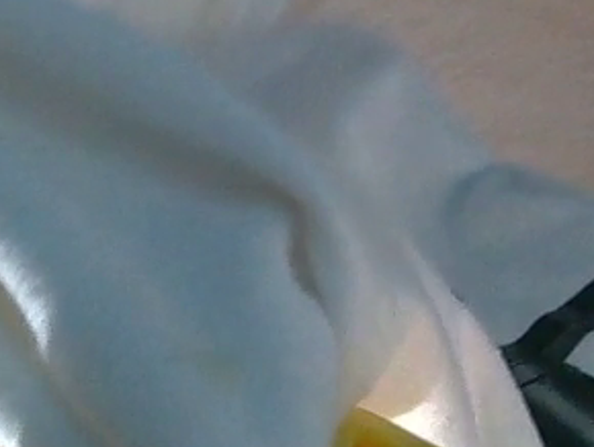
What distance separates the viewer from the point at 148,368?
0.070 metres

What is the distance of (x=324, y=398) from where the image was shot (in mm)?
76

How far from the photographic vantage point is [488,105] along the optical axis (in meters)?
0.506

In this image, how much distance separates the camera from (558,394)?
0.171 meters

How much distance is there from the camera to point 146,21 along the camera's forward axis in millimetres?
314

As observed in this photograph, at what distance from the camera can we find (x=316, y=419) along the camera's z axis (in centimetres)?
7.3

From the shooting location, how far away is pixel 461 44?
480mm

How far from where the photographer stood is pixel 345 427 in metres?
0.087

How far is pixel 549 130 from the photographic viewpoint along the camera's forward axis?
1.862 ft
